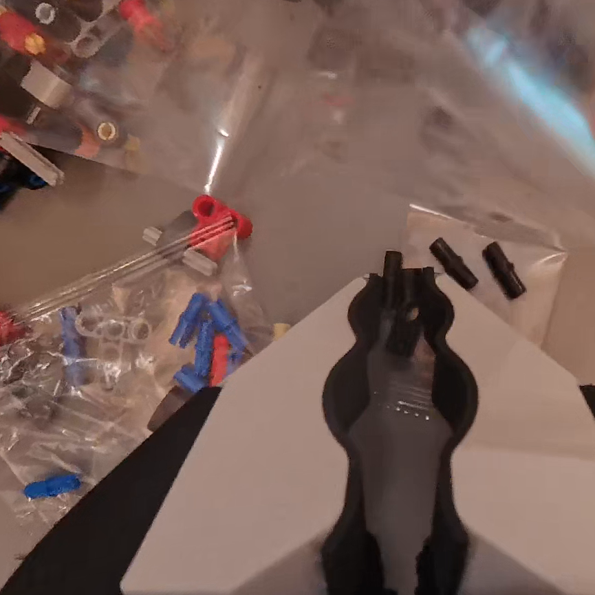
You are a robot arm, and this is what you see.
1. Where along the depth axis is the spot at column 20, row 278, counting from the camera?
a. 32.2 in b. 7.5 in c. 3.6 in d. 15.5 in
b. 7.5 in
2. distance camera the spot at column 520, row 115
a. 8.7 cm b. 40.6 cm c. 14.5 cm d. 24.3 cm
c. 14.5 cm
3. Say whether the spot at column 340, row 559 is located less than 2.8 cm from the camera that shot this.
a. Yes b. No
b. No
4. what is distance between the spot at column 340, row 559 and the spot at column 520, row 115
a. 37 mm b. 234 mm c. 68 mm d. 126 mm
d. 126 mm
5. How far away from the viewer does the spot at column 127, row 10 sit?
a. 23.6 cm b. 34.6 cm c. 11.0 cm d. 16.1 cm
d. 16.1 cm
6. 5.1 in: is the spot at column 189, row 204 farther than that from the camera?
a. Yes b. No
a. Yes
